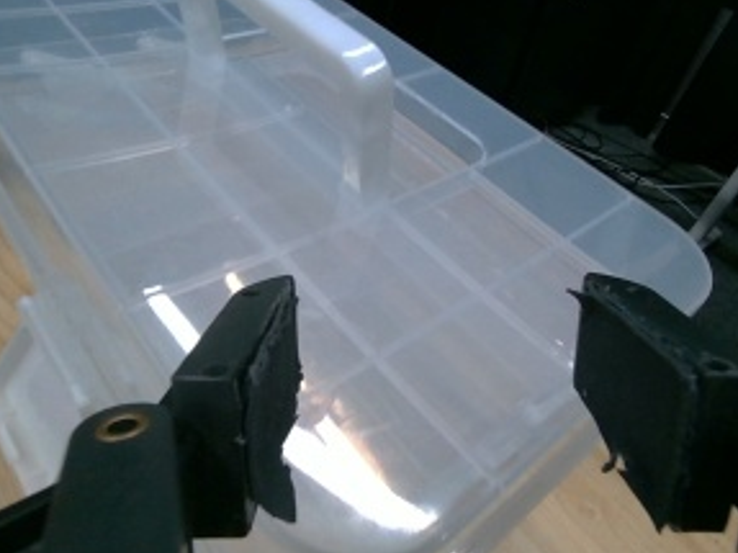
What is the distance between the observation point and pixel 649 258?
202 millimetres

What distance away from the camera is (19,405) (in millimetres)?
249

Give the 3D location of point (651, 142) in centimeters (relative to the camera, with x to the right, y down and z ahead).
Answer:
(101.8, -48.1, 196.1)

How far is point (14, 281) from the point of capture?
359 mm

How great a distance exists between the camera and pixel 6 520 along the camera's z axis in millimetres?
60

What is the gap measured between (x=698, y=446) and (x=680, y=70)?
2.132 m

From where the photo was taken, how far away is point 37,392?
0.822 ft

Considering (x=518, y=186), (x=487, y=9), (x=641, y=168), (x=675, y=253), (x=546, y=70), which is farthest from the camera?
(x=641, y=168)

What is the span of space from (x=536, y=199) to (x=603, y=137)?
1.957 meters

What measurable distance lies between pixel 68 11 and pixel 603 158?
187.0cm

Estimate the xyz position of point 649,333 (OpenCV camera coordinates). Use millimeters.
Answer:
(39, 8, 76)

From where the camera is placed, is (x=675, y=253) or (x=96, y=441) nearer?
(x=96, y=441)

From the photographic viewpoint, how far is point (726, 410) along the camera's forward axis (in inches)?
2.55

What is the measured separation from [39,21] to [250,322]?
0.251 metres

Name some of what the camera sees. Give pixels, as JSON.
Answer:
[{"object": "box", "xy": [273, 253]}]

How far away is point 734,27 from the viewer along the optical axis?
162.7 cm

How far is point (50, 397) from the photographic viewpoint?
249 millimetres

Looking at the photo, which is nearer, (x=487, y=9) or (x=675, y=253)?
(x=675, y=253)
